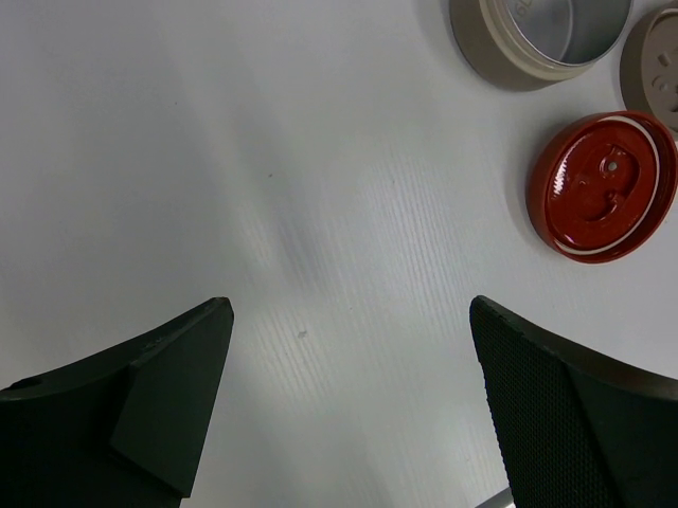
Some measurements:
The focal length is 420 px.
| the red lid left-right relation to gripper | right |
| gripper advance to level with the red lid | 6.9 inches |
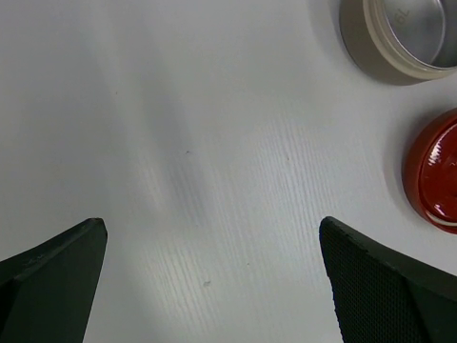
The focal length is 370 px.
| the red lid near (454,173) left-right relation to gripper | right |
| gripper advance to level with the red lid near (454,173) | 5.5 inches |
